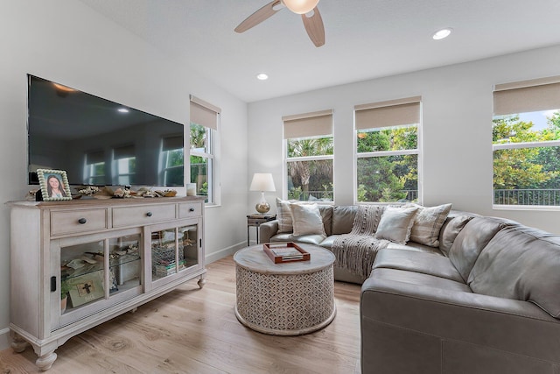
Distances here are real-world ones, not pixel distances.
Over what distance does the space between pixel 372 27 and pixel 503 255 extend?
85.1 inches

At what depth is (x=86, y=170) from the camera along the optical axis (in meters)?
1.81

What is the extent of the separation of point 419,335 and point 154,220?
199cm

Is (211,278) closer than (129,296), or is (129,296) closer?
(129,296)

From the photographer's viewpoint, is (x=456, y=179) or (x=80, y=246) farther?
(x=456, y=179)

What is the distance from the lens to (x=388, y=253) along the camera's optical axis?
2201mm

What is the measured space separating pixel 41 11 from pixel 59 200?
1452mm

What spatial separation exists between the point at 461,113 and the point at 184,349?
3786 millimetres

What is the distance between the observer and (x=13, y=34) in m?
1.64

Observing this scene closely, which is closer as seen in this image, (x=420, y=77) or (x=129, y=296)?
(x=129, y=296)

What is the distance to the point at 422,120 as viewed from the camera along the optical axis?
10.5ft

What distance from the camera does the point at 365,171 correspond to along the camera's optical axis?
356cm

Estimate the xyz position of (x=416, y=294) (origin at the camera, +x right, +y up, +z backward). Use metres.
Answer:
(0.59, -0.46, -1.04)

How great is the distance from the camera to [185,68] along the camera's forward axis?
3.01m

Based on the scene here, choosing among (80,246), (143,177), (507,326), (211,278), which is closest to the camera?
(507,326)

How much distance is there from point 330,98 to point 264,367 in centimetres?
345

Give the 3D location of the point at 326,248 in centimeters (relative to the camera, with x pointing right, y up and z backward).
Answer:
(53, -69, -272)

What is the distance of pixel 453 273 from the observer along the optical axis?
176 cm

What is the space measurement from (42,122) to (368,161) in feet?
11.4

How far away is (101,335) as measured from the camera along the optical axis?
174cm

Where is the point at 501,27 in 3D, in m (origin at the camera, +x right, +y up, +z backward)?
(2.12, 1.52, -2.31)

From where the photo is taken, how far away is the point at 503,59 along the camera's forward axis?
2824mm

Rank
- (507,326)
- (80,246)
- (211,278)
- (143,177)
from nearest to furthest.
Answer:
1. (507,326)
2. (80,246)
3. (143,177)
4. (211,278)
